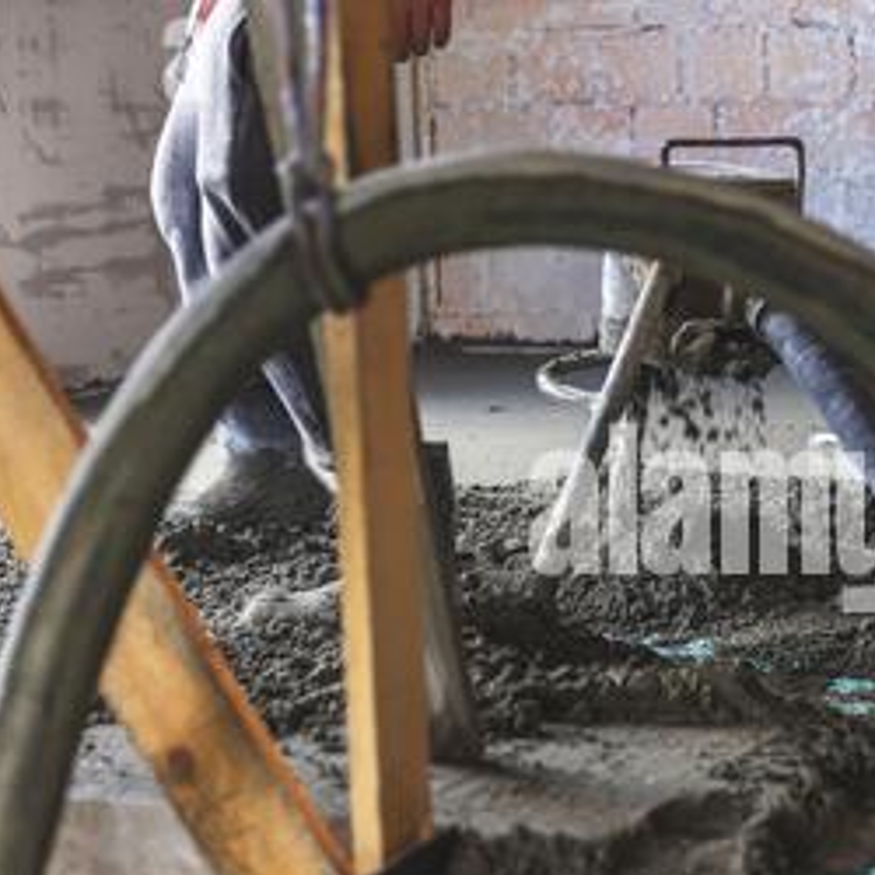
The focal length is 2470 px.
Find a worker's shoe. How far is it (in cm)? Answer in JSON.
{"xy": [260, 491], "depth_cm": 415.9}
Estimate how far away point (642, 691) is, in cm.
324.9
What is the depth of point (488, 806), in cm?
293.3
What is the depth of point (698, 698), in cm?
323.5
